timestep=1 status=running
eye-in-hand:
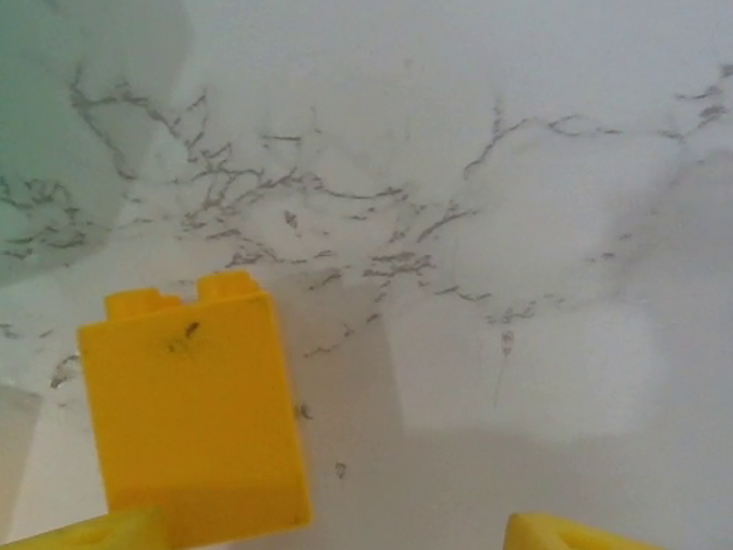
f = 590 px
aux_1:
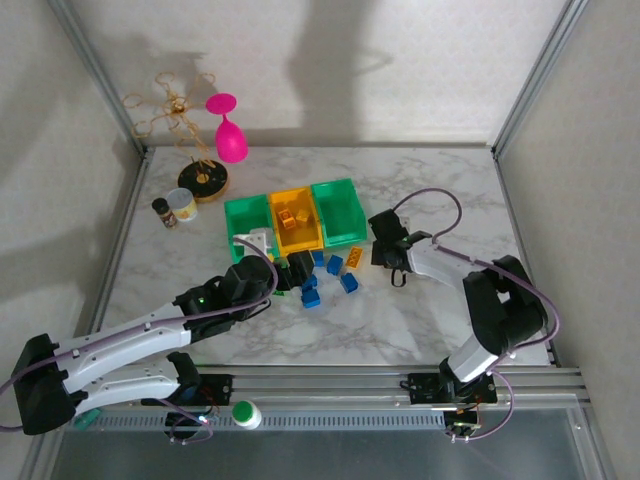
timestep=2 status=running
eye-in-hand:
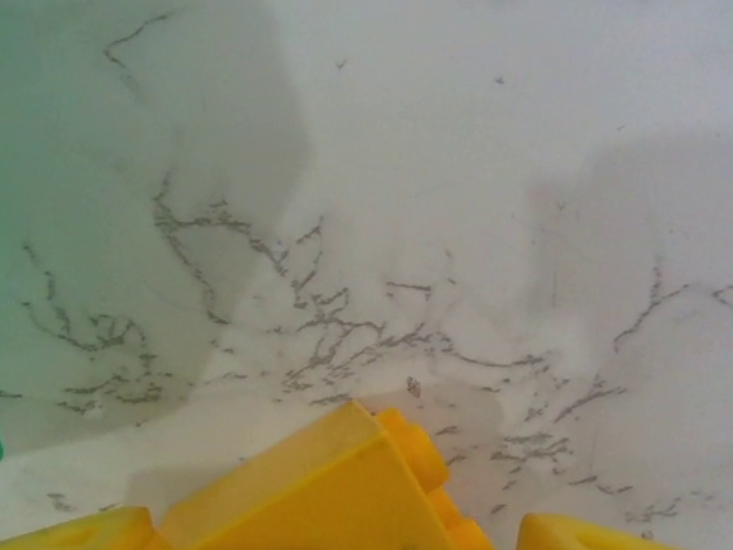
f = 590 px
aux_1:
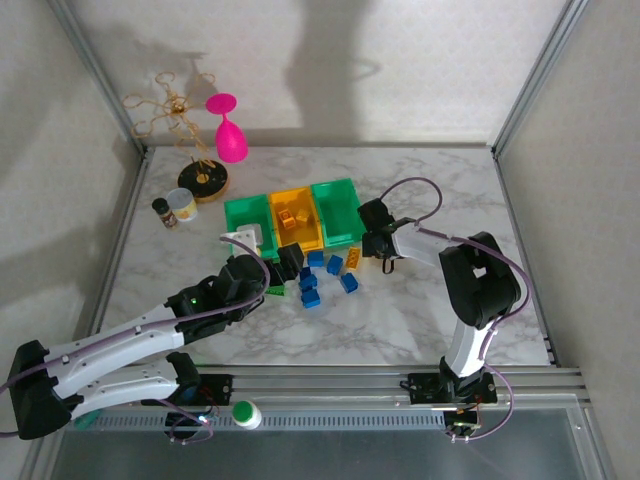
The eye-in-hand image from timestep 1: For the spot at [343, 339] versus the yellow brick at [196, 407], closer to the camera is the yellow brick at [196, 407].
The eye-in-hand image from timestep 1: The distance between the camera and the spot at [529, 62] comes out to 13.8 cm.
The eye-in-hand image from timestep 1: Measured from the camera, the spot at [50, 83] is 12.8 cm away.
